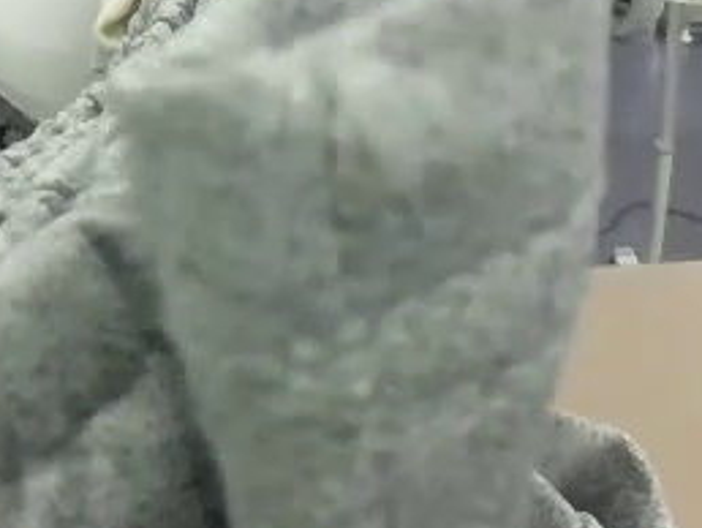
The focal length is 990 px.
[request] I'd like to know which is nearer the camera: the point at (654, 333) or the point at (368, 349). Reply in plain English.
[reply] Of the two, the point at (654, 333) and the point at (368, 349), the one nearest the camera is the point at (368, 349).
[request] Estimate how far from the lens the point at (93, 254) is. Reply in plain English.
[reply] The point at (93, 254) sits 8 centimetres from the camera.
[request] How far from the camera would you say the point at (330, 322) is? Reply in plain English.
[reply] Seen from the camera, the point at (330, 322) lies at a depth of 7 centimetres.
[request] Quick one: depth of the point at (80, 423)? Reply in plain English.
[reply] The camera sees the point at (80, 423) at a depth of 8 centimetres.
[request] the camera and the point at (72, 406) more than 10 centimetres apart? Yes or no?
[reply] No
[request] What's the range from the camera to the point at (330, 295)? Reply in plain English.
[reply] In this image, the depth of the point at (330, 295) is roughly 7 centimetres.
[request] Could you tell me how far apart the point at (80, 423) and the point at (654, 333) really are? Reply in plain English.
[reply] Measured in 3D, the distance from the point at (80, 423) to the point at (654, 333) is 76 centimetres.
